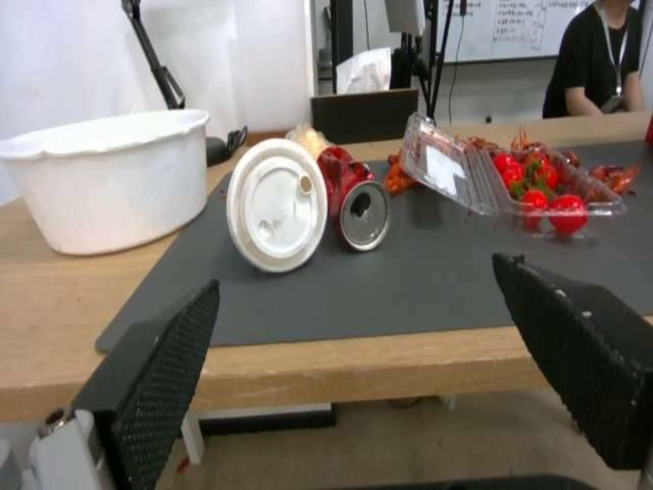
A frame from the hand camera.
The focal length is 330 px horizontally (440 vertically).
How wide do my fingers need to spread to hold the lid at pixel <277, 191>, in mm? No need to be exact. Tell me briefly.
Maybe 86 mm.
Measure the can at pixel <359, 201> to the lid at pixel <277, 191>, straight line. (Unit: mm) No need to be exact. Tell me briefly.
About 82 mm.
